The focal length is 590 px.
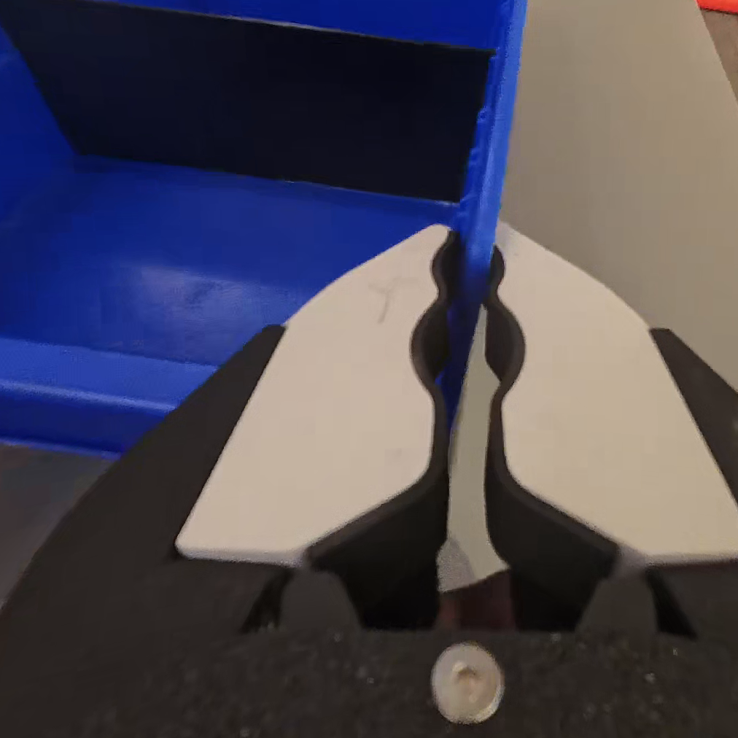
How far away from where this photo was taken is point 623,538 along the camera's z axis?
2.52 inches

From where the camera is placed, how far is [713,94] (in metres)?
0.310

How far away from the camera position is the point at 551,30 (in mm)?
351

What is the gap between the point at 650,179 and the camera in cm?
28.4

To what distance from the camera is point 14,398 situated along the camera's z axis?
15.1cm

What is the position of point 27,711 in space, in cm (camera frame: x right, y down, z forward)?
(-2.8, 2.8, 6.2)

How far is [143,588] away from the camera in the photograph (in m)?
0.069

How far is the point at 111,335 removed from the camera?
9.10 inches

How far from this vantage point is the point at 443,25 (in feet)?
1.028

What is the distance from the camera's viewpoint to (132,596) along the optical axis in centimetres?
6.8
